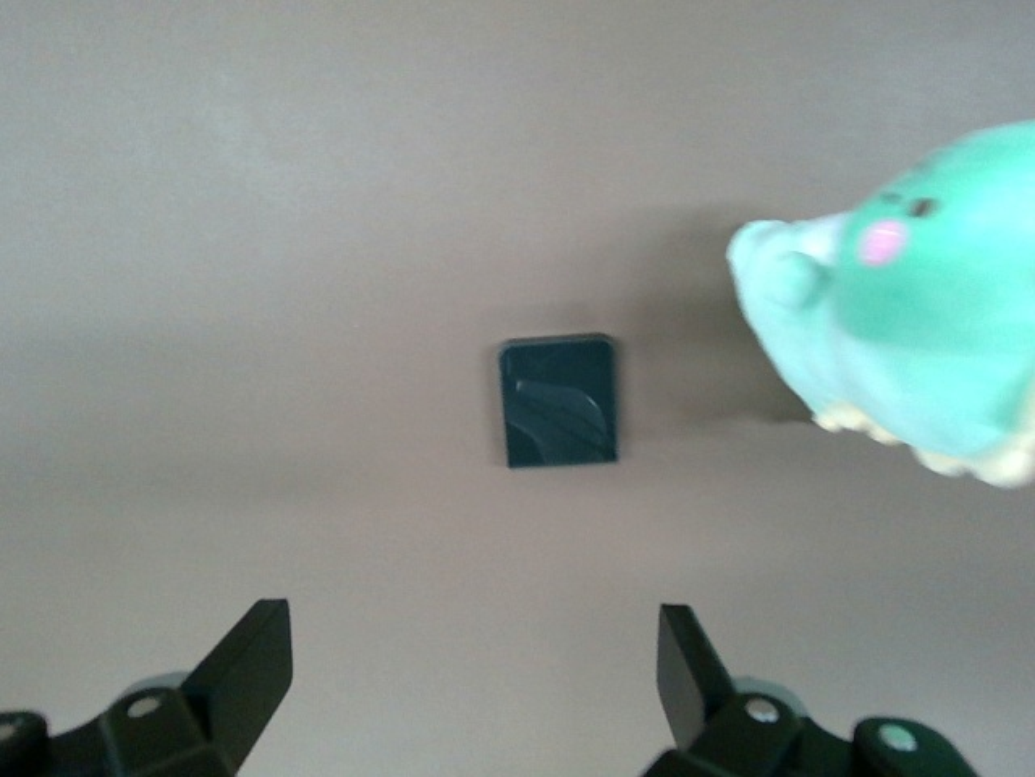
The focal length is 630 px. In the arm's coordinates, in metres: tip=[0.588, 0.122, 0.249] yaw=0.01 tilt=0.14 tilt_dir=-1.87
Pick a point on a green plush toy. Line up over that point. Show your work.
Green plush toy: pixel (906, 324)
Spot straight below the gripper: (517, 389)
Gap right in the picture ≈ 0.149 m
Gap up in the picture ≈ 0.066 m
Picture right, in the arm's axes = (cos(yaw), sin(yaw)) = (cos(0.01), sin(0.01)) = (1.000, 0.010)
Picture up, in the arm's axes = (-sin(yaw), cos(yaw)) = (-0.010, 1.000)
Move = gap right × picture right + gap up × picture up = 0.149 × (1.000, 0.010) + 0.066 × (-0.010, 1.000) = (0.148, 0.067) m
New position = tip + move = (0.588, 0.122) + (0.148, 0.067) = (0.736, 0.189) m
Length of the move = √(0.148² + 0.067²) = 0.162 m
Lined up before the move (within 0.02 m)? 0.162 ≥ 0.02, so no
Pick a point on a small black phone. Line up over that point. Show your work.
Small black phone: pixel (558, 400)
Spot straight below the gripper: (517, 389)
Gap right in the picture ≈ 0.027 m
Gap up in the picture ≈ -0.007 m
Picture right, in the arm's axes = (cos(yaw), sin(yaw)) = (cos(0.01), sin(0.01)) = (1.000, 0.010)
Picture up, in the arm's axes = (-sin(yaw), cos(yaw)) = (-0.010, 1.000)
Move = gap right × picture right + gap up × picture up = 0.027 × (1.000, 0.010) + (-0.007) × (-0.010, 1.000) = (0.027, -0.007) m
New position = tip + move = (0.588, 0.122) + (0.027, -0.007) = (0.615, 0.115) m
Length of the move = √(0.027² + (-0.007)²) = 0.028 m
Lined up before the move (within 0.02 m)? 0.028 ≥ 0.02, so no
